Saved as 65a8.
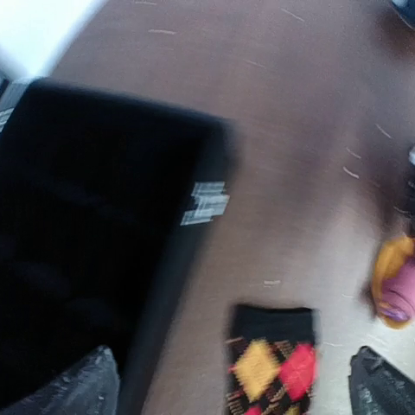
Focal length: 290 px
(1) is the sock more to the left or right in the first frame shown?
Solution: right
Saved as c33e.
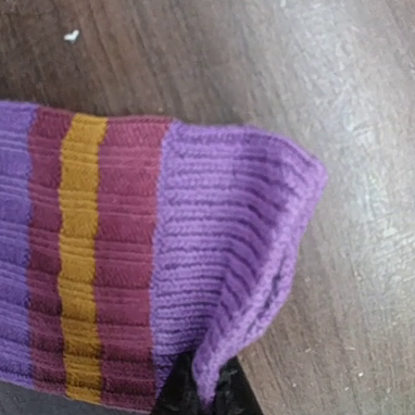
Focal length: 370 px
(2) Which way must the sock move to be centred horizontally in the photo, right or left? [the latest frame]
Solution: right
